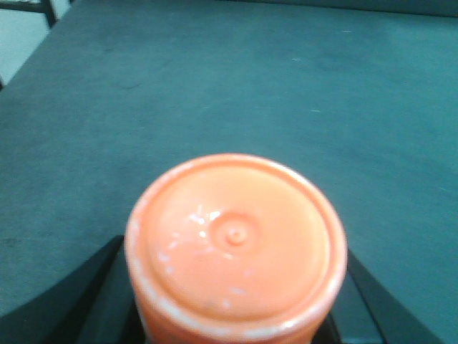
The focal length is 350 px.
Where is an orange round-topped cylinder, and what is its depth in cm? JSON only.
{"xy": [236, 244], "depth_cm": 8.1}
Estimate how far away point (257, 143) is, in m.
0.437
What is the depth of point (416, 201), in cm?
38.4
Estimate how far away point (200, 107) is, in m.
0.481
